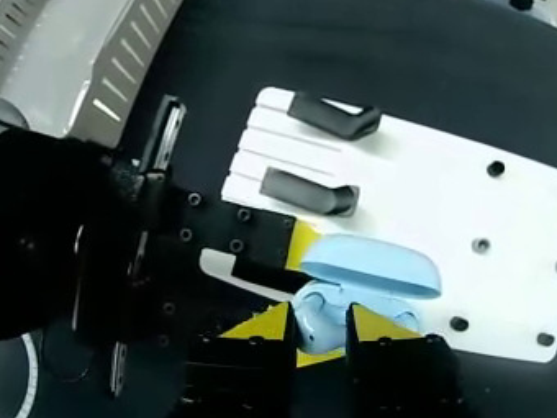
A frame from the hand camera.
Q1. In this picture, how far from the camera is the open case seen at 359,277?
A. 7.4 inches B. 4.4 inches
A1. B.

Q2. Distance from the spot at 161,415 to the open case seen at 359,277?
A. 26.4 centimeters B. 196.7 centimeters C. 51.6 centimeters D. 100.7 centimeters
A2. A.

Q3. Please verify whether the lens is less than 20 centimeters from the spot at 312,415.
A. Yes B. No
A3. B.

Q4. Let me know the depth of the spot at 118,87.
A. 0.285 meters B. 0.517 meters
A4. A.

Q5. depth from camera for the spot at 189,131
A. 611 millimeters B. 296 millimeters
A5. B.

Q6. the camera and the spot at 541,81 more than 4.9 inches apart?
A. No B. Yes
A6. B.

